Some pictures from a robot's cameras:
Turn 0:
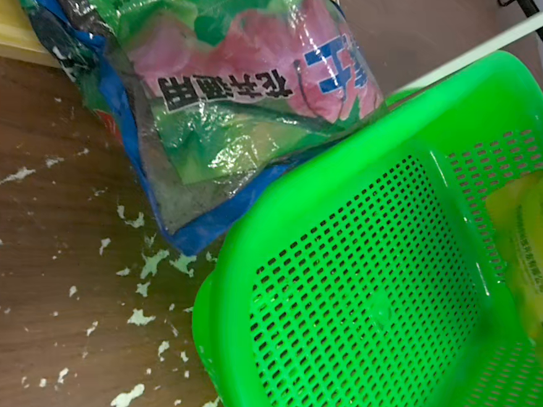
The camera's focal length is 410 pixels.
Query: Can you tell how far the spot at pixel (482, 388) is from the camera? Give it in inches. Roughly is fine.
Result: It's 15 inches away.
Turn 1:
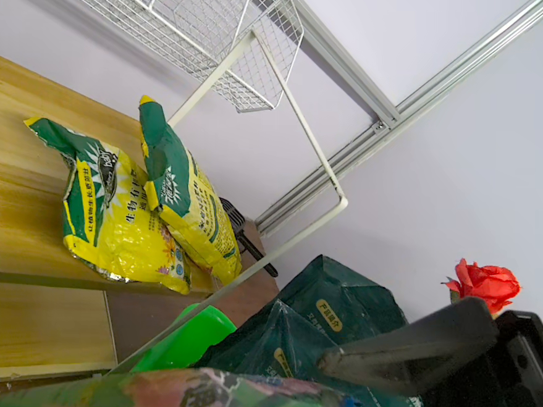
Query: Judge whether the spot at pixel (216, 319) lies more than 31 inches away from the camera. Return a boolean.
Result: False
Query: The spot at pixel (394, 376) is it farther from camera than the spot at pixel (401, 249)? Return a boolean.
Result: False
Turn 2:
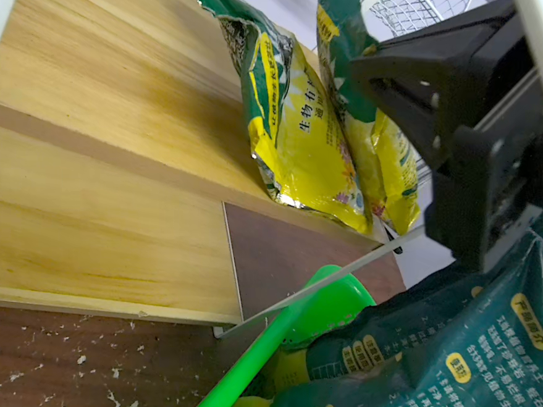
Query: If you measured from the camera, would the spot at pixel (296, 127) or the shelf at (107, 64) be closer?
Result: The shelf at (107, 64) is nearer the lens.
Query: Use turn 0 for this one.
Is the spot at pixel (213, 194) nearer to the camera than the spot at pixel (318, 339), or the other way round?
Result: It looks like the spot at pixel (213, 194) is nearer.
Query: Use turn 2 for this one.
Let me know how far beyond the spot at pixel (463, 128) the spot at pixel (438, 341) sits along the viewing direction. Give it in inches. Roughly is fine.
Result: 4 inches more distance.
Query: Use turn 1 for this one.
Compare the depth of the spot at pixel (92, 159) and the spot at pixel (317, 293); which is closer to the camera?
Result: It looks like the spot at pixel (92, 159) is nearer.
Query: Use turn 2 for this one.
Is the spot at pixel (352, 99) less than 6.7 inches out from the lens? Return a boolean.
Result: False
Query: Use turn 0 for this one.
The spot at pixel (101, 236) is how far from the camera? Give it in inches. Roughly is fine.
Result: Its depth is about 9 inches.
